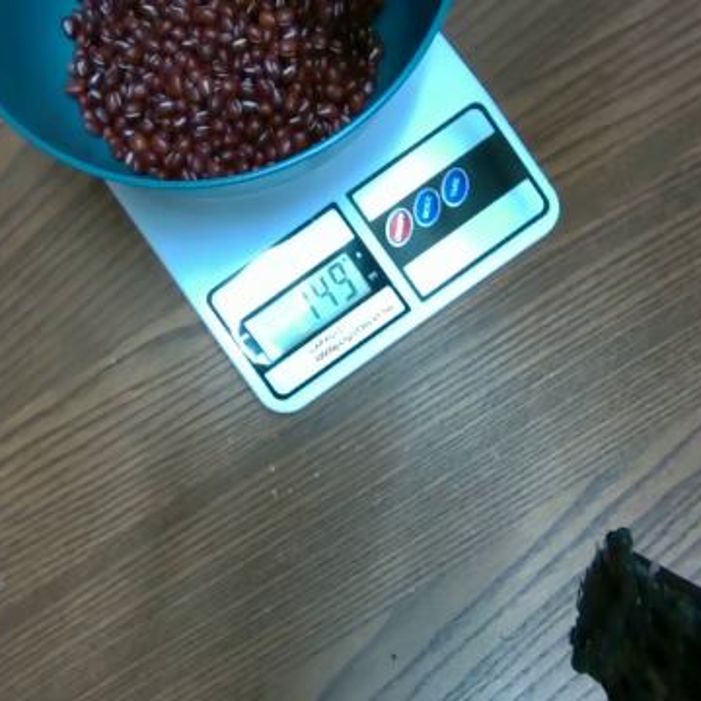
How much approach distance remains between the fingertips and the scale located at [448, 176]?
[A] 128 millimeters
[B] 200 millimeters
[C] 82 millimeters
B
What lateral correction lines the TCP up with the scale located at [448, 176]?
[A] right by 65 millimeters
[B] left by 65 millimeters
A
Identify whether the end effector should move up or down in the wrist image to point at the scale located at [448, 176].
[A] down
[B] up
B
